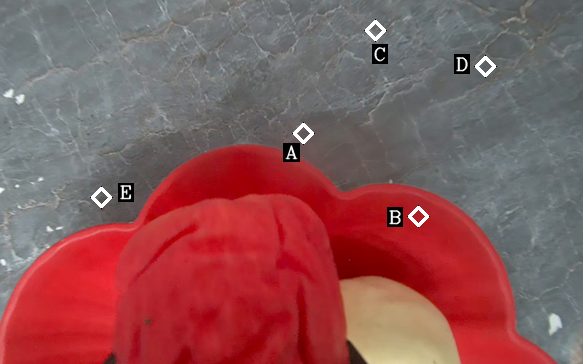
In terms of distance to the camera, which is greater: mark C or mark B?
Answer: mark C
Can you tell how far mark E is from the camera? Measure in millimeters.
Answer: 172
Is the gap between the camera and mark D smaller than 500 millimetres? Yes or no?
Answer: yes
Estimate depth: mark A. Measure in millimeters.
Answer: 190
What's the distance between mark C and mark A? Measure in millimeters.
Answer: 72
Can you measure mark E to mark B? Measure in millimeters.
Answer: 164
